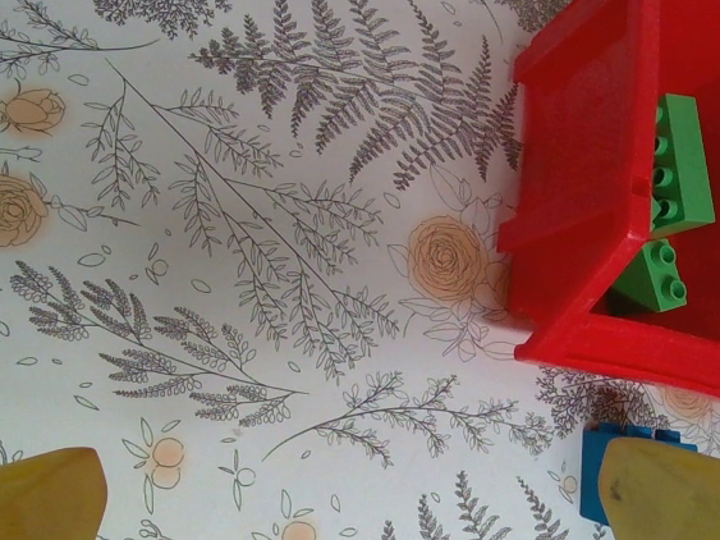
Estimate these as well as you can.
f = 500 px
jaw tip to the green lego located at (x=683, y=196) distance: 22.1 cm
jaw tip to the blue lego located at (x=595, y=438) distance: 17.7 cm
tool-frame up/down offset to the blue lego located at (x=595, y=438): 8.9 cm down
